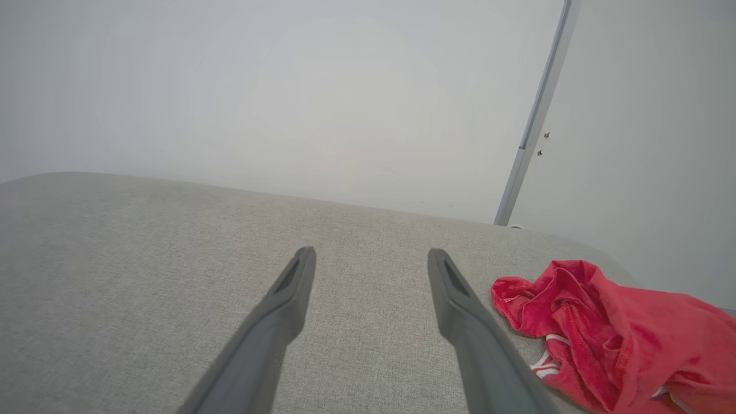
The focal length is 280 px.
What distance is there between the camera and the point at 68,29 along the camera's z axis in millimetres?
550

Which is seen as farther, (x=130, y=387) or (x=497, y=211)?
(x=497, y=211)

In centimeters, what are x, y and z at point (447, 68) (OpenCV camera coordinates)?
(14.8, -25.1, 52.0)

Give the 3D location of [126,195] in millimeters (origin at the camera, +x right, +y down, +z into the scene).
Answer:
(-375, -16, 438)

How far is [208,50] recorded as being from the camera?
0.54 meters

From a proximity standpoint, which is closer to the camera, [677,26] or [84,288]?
[84,288]

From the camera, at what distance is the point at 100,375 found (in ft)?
0.63

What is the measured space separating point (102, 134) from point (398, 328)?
0.80 metres

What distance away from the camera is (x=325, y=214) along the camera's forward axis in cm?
41.7

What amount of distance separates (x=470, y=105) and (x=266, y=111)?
1.328 ft

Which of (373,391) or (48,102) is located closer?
(373,391)

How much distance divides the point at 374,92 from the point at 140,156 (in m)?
0.56

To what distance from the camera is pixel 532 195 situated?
64.6cm

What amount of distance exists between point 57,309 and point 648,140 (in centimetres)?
93.6

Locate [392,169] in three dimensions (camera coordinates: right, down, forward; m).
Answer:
(0.054, -0.077, 0.608)

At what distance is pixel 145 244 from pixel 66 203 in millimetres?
224

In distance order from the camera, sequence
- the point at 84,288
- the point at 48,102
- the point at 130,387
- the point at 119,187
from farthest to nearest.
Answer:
the point at 48,102 > the point at 119,187 > the point at 84,288 > the point at 130,387

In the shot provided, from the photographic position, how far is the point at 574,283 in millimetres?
249

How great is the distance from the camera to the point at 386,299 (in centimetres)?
27.1

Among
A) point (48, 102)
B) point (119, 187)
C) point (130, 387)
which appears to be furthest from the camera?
point (48, 102)

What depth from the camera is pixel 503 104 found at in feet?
1.76

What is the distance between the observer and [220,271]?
0.29 metres

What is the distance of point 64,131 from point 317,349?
0.85 metres
